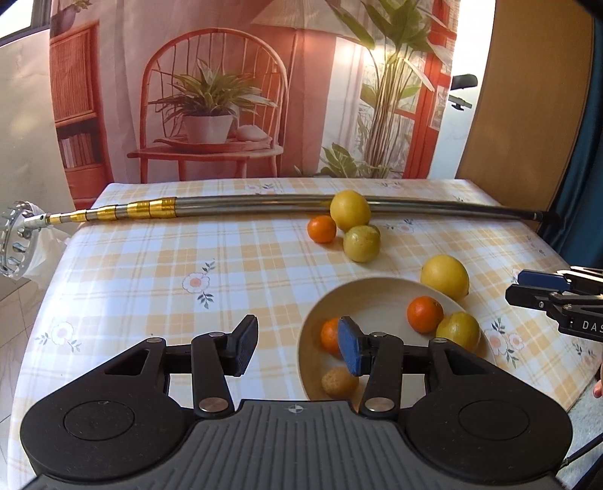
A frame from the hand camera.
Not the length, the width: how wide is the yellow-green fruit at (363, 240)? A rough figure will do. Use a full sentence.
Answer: The estimated width of the yellow-green fruit at (363, 240) is 5 centimetres.
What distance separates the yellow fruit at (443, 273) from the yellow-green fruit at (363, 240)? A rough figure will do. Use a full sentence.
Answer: Measured point to point, the yellow fruit at (443, 273) and the yellow-green fruit at (363, 240) are 10 centimetres apart.
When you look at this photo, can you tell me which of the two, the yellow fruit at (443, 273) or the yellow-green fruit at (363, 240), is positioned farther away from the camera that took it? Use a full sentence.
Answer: Between the yellow fruit at (443, 273) and the yellow-green fruit at (363, 240), the greater distance from the camera belongs to the yellow-green fruit.
